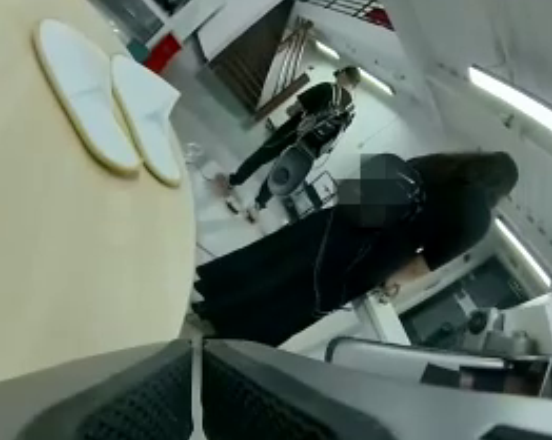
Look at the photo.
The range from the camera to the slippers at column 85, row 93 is thirty-one centimetres.
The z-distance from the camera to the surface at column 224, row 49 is five hundred twenty-eight centimetres.
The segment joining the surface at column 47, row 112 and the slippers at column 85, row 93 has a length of seven centimetres.
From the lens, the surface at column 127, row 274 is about twenty-five centimetres away.
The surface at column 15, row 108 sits twenty-two centimetres from the camera.
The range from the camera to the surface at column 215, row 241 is two hundred twenty-two centimetres.
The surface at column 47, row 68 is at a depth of twenty-seven centimetres.
